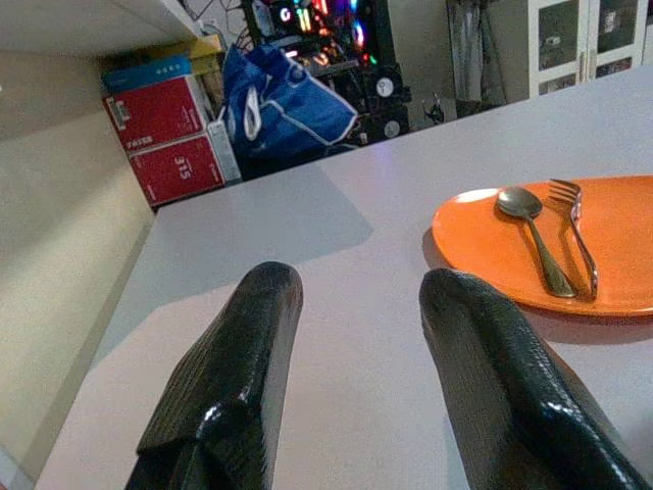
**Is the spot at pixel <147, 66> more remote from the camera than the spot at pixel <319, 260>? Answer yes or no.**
yes

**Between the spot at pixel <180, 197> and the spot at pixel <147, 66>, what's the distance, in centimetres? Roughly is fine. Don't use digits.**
twenty-five centimetres

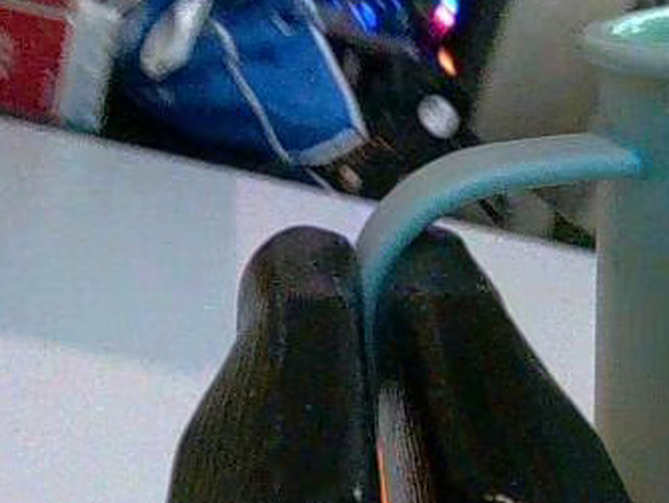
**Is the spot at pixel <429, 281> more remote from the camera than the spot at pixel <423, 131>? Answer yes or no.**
no

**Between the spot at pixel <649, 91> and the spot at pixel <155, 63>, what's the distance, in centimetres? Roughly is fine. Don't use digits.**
seventy-five centimetres

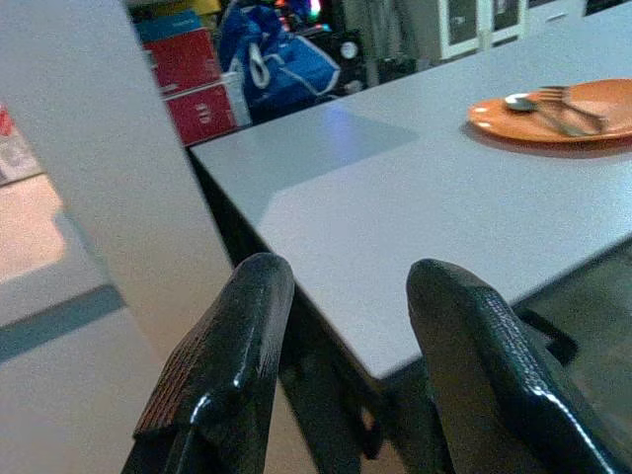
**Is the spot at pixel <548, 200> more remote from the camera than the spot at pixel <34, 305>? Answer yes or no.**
yes

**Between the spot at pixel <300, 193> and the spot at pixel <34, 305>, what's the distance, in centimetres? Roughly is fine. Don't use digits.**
thirty-one centimetres

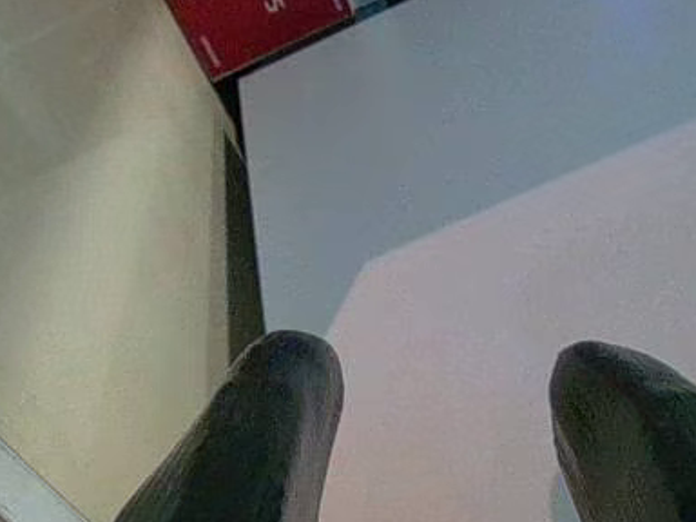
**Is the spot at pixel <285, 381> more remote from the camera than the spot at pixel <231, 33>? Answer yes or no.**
no

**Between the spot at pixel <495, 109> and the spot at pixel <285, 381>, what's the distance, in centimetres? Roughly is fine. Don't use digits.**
thirty-seven centimetres

